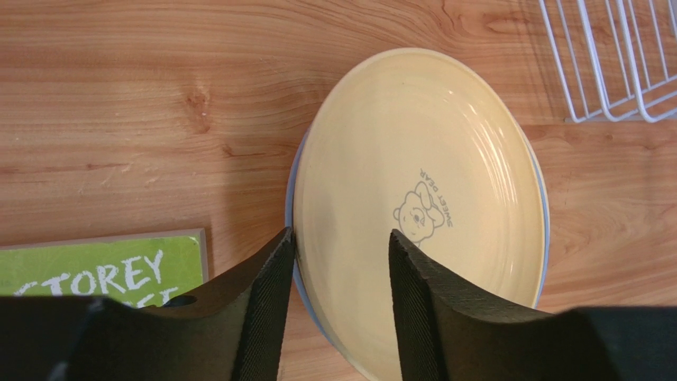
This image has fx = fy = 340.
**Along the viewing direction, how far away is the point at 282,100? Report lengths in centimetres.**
It's roughly 23 centimetres from the lens.

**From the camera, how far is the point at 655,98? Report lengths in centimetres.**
Approximately 35 centimetres.

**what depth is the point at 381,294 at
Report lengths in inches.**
Close to 8 inches.

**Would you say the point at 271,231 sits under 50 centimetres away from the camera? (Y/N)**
Y.

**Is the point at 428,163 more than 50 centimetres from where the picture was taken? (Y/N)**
N.

